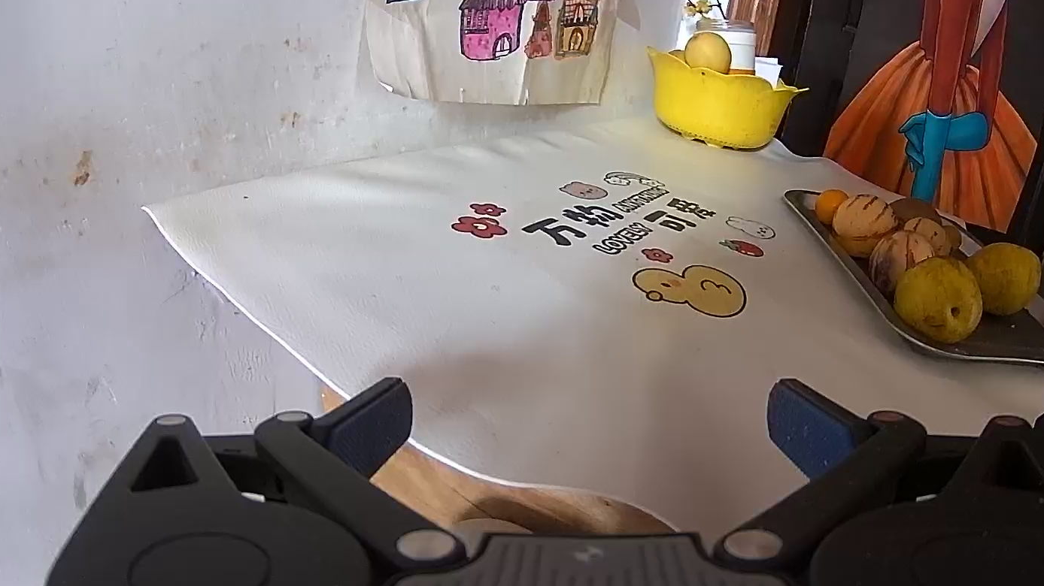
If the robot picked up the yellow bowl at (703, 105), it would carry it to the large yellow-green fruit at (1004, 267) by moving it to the right in the frame.
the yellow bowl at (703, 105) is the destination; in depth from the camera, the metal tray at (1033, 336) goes farther
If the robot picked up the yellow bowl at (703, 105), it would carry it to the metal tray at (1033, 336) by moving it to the right in the frame.
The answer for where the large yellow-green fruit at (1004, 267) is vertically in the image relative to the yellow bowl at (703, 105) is down.
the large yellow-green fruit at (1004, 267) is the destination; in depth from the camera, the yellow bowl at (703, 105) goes closer
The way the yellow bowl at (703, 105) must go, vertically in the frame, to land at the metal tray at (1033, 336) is down.
